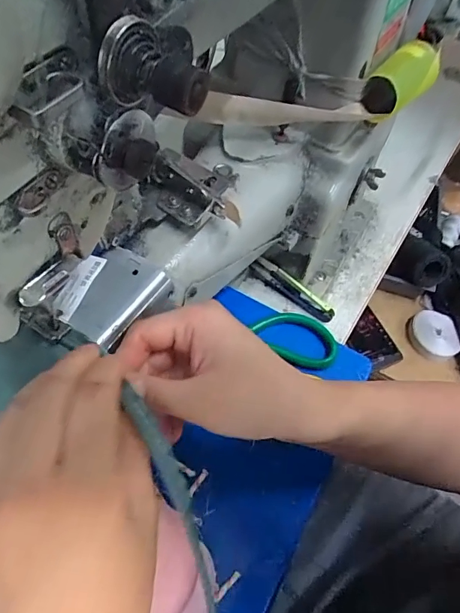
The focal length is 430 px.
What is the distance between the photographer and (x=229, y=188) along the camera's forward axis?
1.106 feet

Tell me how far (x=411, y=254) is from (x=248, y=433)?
633 millimetres

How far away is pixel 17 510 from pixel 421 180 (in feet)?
2.11

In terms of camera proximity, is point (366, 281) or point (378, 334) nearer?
point (366, 281)

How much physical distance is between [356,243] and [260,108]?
26.1cm

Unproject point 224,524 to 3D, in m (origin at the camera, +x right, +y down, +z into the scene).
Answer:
(-0.004, 0.188, 0.366)

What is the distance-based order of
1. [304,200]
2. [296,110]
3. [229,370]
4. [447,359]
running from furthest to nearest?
[447,359] > [304,200] > [296,110] > [229,370]

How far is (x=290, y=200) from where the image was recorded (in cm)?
38.3

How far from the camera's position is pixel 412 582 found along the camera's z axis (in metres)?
0.43

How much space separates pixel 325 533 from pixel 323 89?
457 mm

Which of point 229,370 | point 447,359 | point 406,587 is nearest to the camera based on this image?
point 229,370

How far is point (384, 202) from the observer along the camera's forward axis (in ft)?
1.94

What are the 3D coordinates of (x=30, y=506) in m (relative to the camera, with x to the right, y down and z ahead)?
(-0.070, 0.070, 0.150)

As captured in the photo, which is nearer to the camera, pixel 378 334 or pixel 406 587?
pixel 406 587

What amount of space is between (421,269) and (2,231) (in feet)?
2.38

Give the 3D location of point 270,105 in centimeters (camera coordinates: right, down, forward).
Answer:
(3.1, -15.6, 32.9)

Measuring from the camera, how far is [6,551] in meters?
0.15

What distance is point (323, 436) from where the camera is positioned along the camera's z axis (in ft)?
0.85

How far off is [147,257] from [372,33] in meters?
0.23

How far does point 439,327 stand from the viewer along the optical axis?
753mm

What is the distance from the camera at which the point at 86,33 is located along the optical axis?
11.7 centimetres

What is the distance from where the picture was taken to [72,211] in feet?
0.58
